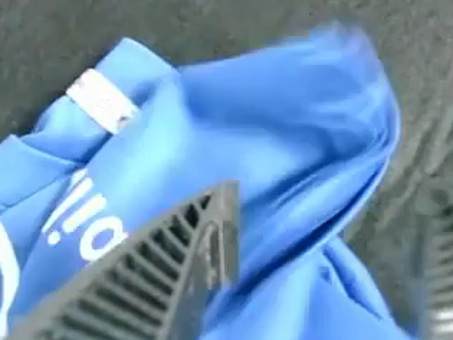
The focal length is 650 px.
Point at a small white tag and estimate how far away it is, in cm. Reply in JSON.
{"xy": [99, 98], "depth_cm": 22.3}
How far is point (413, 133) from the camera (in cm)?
20.6
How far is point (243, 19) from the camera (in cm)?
23.3
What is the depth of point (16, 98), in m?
0.240
